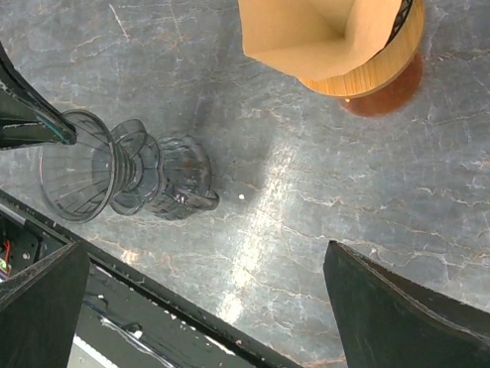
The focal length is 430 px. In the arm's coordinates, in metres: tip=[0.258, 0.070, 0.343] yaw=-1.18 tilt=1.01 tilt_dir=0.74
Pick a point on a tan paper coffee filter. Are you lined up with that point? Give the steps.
Tan paper coffee filter: pixel (318, 8)
Where the gripper would land if it went straight down: (363, 227)
Gap right in the picture ~ -0.001 m
Gap up in the picture ~ 0.162 m
Picture right, in the arm's axes = (cos(yaw), sin(yaw)) = (cos(-1.18), sin(-1.18)) = (0.381, -0.925)
Picture up, in the arm's axes = (-sin(yaw), cos(yaw)) = (0.925, 0.381)
Move = gap right * picture right + gap up * picture up = -0.001 * (0.381, -0.925) + 0.162 * (0.925, 0.381) = (0.149, 0.063) m
Target = tip + move = (0.258, 0.070) + (0.149, 0.063) = (0.407, 0.133) m
Distance to move = sqrt(0.149**2 + 0.063**2) = 0.162 m
Lined up (within 0.02 m)? 0.162 >= 0.02, so no
